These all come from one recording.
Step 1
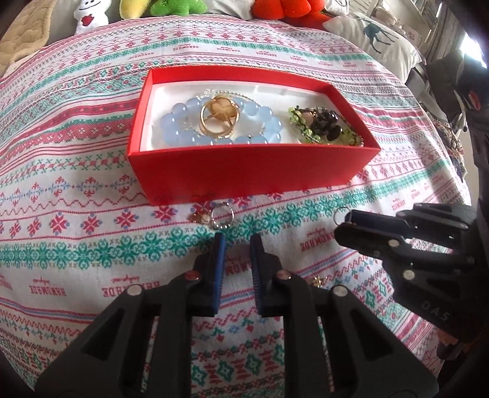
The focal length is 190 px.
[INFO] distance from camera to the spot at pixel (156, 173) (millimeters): 94
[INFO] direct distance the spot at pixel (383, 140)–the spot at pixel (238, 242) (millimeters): 288
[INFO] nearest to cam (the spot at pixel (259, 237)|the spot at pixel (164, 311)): spot at pixel (164, 311)
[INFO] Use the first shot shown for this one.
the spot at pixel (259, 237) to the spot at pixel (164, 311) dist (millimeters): 75
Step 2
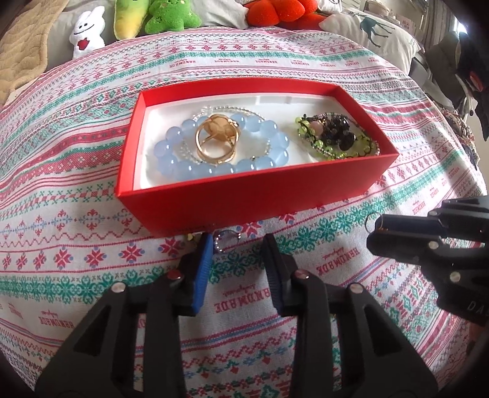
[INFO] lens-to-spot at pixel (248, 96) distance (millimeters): 136
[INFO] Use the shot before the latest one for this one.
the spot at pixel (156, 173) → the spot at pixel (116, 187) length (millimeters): 57
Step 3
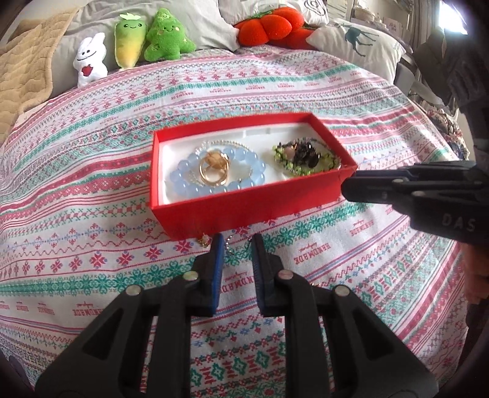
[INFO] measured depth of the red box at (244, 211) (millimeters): 151
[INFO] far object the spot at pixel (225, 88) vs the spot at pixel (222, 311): spot at pixel (225, 88)
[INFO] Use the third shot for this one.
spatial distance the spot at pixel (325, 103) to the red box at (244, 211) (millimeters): 320
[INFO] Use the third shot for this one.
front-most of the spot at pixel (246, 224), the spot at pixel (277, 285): spot at pixel (277, 285)
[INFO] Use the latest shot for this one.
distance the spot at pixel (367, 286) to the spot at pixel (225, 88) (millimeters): 373
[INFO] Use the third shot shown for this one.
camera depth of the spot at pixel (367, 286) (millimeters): 129
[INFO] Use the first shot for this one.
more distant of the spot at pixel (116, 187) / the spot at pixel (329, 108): spot at pixel (329, 108)
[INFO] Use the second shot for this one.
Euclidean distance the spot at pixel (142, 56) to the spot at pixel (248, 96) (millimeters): 256
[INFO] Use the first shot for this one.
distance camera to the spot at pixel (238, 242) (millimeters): 122
